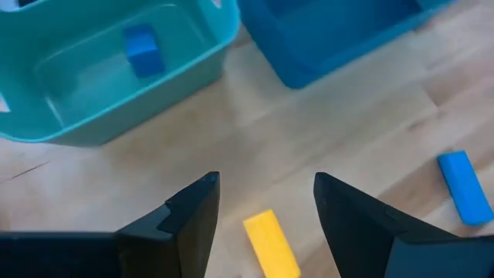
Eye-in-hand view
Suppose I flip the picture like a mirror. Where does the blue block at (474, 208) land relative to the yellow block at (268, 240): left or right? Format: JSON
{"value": "left"}
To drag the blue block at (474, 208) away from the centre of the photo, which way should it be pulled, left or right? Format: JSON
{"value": "right"}
